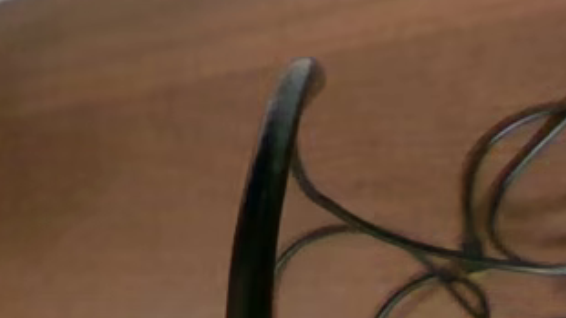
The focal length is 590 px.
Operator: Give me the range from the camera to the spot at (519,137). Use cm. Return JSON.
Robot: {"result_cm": 42.3}
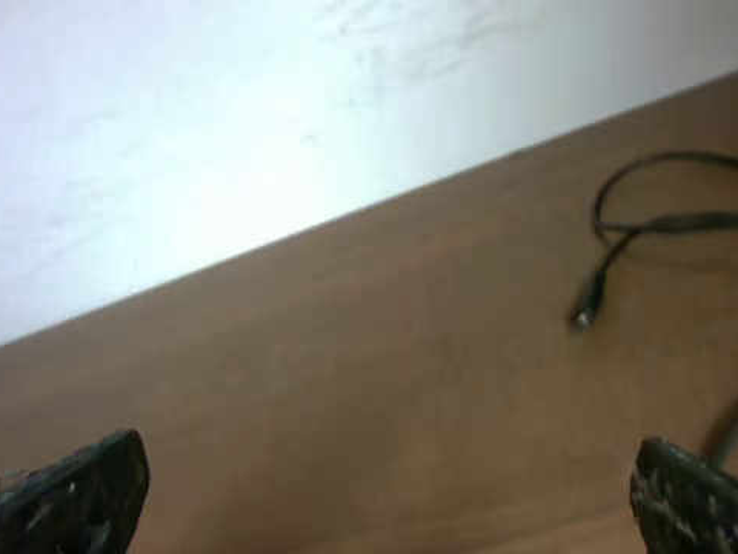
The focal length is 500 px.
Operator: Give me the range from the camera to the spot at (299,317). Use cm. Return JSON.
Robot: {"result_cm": 46.8}
